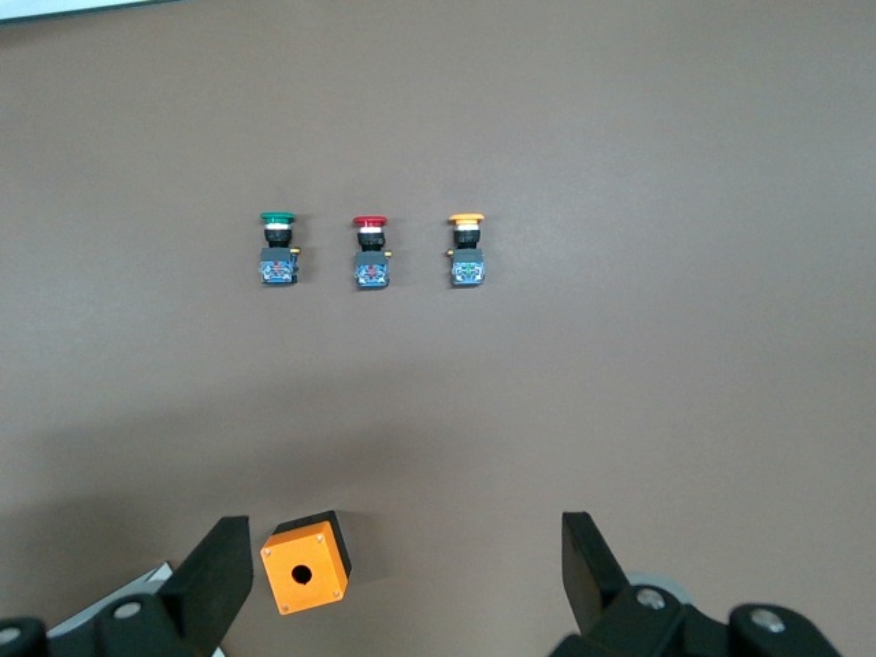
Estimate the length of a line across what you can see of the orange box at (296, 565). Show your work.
Actual size ≈ 8.9 cm
Opposite edges: (267, 574), (346, 552)
Size in pixels = √((346 − 267)² + (574 − 552)²) = 82 px
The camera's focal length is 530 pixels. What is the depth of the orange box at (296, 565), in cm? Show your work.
Distance = focal length × actual size ÷ size in pixels = 530 × 8.9 ÷ 82 = 57.5 cm
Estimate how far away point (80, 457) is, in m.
0.63
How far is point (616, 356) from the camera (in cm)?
61.6
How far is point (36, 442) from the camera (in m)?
0.63
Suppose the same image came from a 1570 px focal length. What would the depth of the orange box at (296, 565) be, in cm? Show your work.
Distance = focal length × actual size ÷ size in pixels = 1570 × 8.9 ÷ 82 = 170.4 cm
